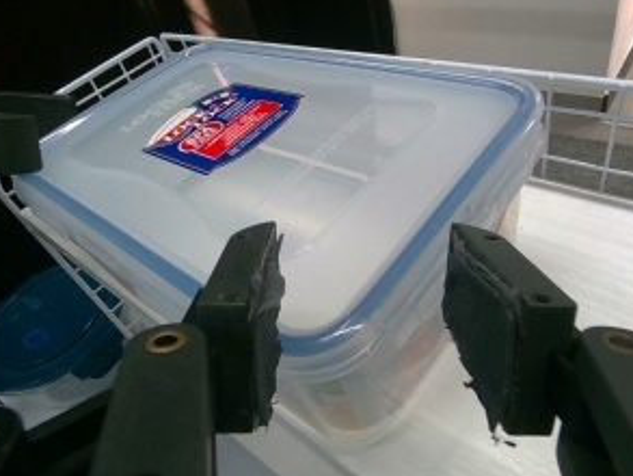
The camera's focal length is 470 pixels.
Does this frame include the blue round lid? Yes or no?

yes

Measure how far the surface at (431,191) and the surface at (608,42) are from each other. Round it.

159 cm

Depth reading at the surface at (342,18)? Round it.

149 cm

